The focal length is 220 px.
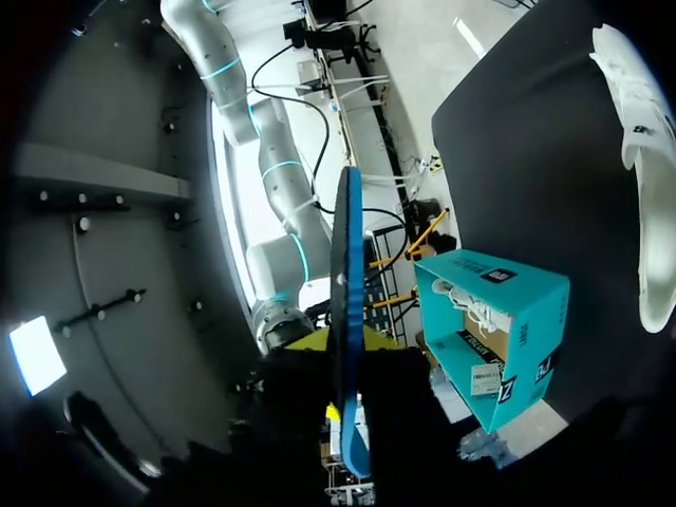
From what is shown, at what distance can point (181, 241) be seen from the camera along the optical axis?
2.707 meters

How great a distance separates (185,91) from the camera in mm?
2466

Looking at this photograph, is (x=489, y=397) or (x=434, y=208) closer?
(x=489, y=397)

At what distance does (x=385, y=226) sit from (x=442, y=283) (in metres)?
2.619

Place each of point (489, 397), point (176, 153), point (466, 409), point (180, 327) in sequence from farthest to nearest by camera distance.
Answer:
point (176, 153) > point (180, 327) > point (466, 409) > point (489, 397)

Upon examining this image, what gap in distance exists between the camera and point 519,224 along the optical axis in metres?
0.328

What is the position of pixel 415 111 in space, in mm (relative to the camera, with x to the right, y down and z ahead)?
(770, -1454, 1953)

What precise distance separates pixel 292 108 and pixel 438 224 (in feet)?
8.819

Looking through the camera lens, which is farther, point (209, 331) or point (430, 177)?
point (209, 331)

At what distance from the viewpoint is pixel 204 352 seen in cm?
253.7

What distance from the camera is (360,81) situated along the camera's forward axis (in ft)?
8.414

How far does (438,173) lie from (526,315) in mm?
2110

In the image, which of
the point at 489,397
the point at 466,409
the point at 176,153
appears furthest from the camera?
the point at 176,153

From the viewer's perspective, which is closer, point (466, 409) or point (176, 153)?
point (466, 409)

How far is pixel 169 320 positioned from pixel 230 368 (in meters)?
1.414

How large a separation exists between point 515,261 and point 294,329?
43.6cm

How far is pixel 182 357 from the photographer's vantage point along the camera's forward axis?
2065mm

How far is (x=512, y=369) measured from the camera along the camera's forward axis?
0.217m

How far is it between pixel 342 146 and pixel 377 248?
1.503 meters

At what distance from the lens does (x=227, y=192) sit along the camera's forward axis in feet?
9.132

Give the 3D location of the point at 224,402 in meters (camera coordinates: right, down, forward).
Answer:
(-1.826, 2.383, 2.436)

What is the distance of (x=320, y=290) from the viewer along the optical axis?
3.107m

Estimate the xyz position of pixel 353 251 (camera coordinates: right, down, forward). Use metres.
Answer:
(0.004, 0.001, 0.086)
